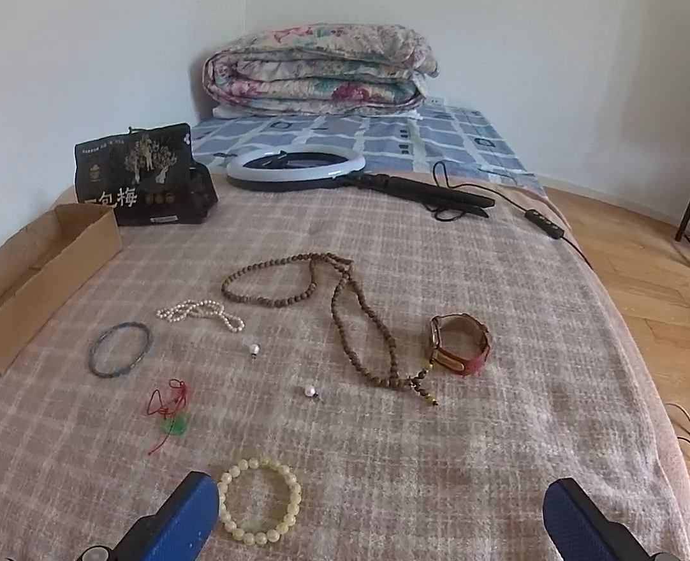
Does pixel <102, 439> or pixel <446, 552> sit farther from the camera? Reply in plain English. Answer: Depth comparison of pixel <102, 439> and pixel <446, 552>: the farther is pixel <102, 439>.
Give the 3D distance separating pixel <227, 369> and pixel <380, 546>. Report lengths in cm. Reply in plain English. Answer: The real-world distance between pixel <227, 369> and pixel <380, 546> is approximately 18.5 centimeters.
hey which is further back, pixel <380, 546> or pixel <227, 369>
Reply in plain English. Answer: Comparing how far pixel <380, 546> and pixel <227, 369> are from the camera, the farther is pixel <227, 369>.
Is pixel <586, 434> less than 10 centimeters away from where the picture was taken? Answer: Nope.
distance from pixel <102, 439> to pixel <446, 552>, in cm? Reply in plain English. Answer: The 3D distance between pixel <102, 439> and pixel <446, 552> comes to 26.5 centimeters.
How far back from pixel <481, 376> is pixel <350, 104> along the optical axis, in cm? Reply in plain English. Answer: The extra depth of pixel <350, 104> over pixel <481, 376> is 88.3 centimeters.
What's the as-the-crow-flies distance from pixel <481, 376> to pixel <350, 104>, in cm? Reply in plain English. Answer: From pixel <481, 376> to pixel <350, 104> it is 110.1 centimeters.
